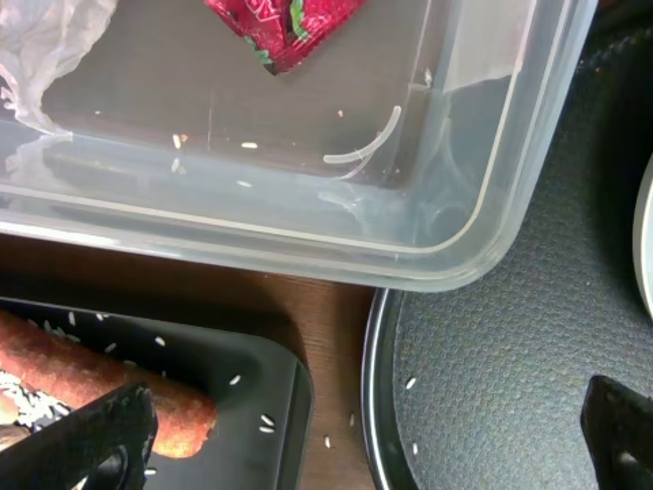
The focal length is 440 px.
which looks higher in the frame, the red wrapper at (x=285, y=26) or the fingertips The red wrapper at (x=285, y=26).
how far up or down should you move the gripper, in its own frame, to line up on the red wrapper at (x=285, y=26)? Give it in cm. Up: 7.3 centimeters.
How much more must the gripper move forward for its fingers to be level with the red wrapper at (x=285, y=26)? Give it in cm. 11.4 centimeters.
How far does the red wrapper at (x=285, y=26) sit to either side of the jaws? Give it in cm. Left: 3.2 centimeters.
